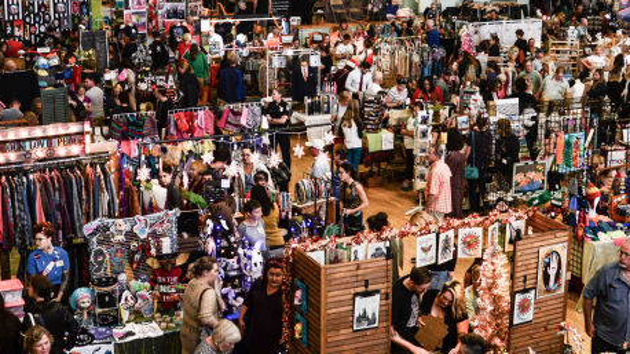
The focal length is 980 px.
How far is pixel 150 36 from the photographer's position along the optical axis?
15945 millimetres

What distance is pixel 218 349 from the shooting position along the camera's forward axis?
582 centimetres

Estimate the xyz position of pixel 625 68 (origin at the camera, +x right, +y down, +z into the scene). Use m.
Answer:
(4.09, -1.44, 12.96)

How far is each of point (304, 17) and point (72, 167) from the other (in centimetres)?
1228

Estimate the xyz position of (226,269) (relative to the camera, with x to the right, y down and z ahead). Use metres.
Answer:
(-0.66, 0.68, 7.34)

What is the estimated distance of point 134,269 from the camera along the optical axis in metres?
7.55

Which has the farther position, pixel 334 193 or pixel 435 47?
pixel 435 47

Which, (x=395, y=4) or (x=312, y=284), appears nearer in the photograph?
(x=312, y=284)

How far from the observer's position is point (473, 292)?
6.78 metres

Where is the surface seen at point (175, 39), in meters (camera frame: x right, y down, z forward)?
(-2.29, -2.25, 15.94)

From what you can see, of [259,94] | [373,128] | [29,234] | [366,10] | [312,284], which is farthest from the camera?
[366,10]

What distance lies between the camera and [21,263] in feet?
27.1

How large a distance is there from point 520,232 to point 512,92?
7005 mm

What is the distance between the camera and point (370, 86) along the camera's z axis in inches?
492

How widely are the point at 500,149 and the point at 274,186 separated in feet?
8.66

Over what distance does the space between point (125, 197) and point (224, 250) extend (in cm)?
142

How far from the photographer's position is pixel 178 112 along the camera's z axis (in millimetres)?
10104

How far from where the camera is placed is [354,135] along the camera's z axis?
10789 mm

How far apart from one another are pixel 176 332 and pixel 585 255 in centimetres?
361

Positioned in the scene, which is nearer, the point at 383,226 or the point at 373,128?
the point at 383,226

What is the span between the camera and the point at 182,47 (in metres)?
14.6

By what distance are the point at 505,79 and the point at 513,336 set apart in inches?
264

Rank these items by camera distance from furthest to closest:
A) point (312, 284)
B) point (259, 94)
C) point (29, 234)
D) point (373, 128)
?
point (259, 94) > point (373, 128) > point (29, 234) > point (312, 284)
